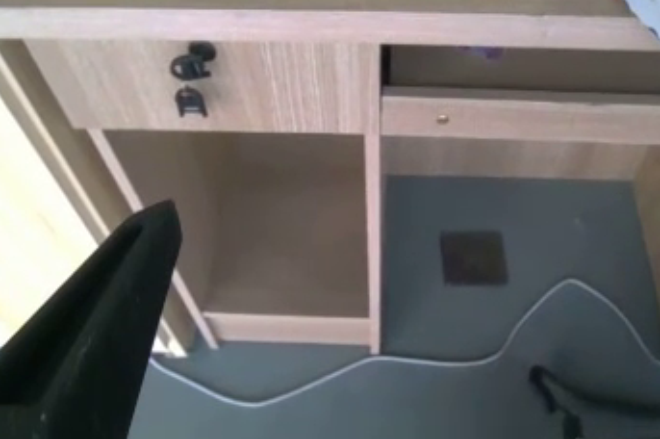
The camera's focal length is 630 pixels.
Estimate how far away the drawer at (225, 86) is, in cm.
55.5
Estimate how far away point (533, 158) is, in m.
1.216
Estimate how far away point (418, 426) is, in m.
1.022
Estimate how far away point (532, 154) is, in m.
1.216
